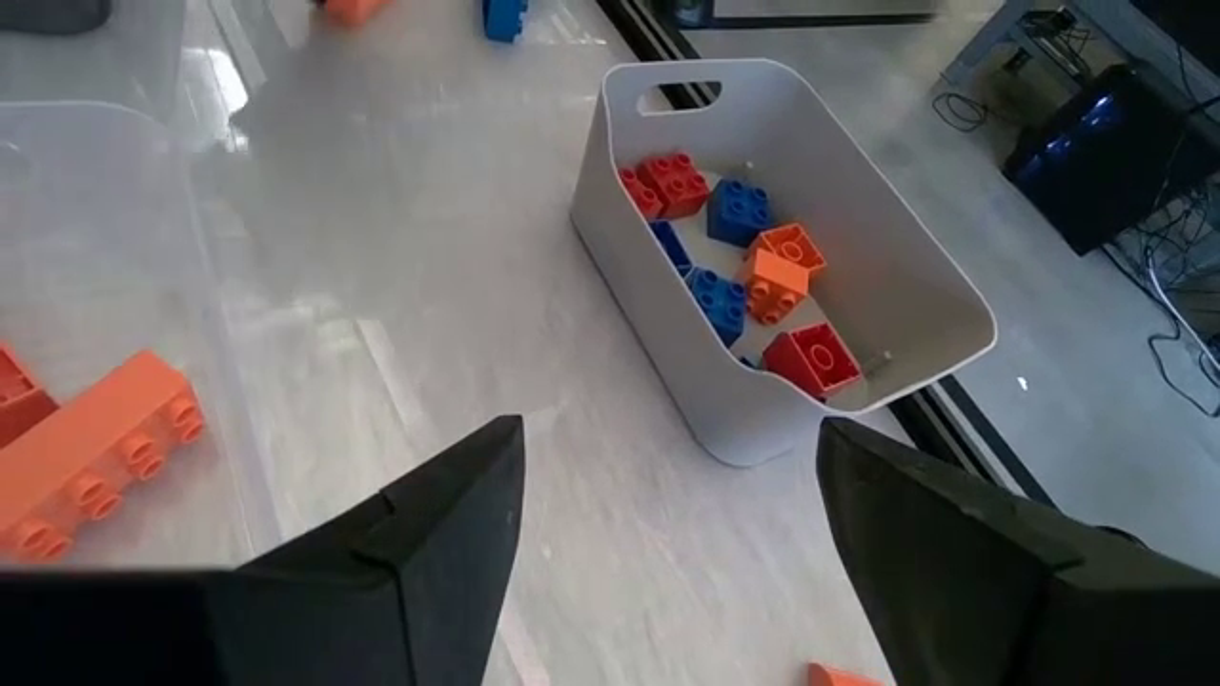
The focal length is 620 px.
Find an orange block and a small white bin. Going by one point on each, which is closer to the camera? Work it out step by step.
Orange block: at (96, 448), depth ≈ 17.8 cm
Small white bin: at (904, 307), depth ≈ 32.9 cm
Depths: 17.8 < 32.9
Closer to the camera: orange block
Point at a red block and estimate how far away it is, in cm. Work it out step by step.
Location: (807, 355)
Opposite edges: (792, 331), (827, 393)
Size in pixels = sqrt((827 - 792)^2 + (393 - 331)^2) = 71 px
Real size ≈ 3.3 cm
Depth = focal length * real size / size in pixels = 620 * 3.3 / 71 = 28.8 cm
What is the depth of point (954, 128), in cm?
243.0
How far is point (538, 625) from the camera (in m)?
0.234
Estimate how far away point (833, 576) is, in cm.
28.6
